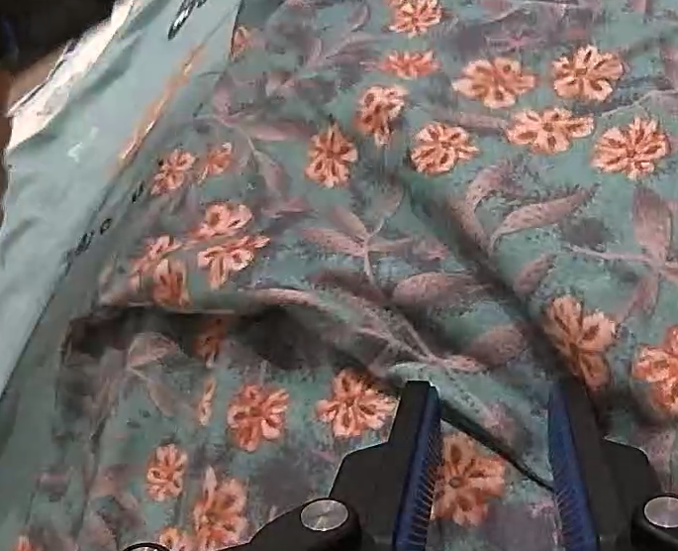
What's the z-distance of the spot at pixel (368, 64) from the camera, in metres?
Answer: 0.192 m
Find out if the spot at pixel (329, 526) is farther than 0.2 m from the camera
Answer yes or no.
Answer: no
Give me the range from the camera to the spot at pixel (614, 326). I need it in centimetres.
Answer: 11.2 cm
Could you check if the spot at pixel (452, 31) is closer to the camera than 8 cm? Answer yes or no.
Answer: no
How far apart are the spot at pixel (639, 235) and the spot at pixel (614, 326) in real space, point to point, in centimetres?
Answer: 2.2 cm
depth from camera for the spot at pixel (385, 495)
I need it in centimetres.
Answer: 8.9 cm
